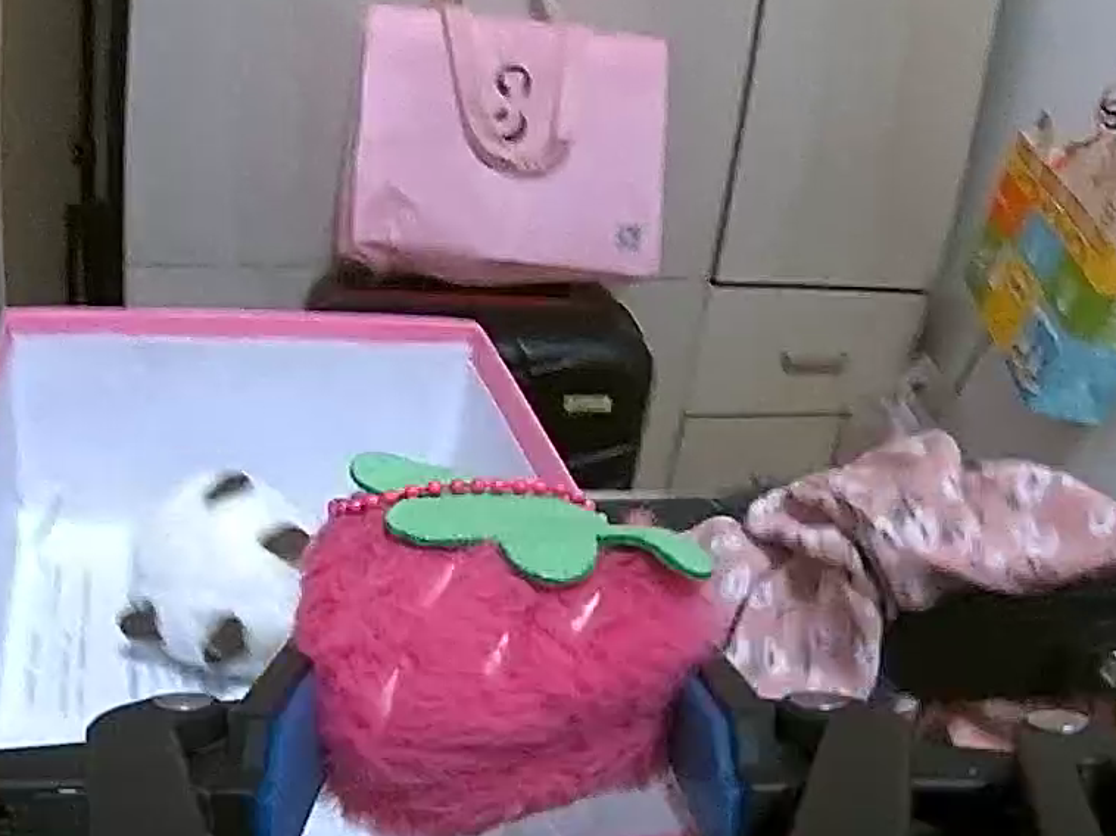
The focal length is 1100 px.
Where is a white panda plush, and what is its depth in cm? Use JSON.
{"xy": [218, 552], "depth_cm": 38.0}
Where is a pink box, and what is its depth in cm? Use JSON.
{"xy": [94, 412], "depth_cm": 44.5}
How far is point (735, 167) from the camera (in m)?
1.26
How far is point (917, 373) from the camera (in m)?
1.42
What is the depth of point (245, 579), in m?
0.38
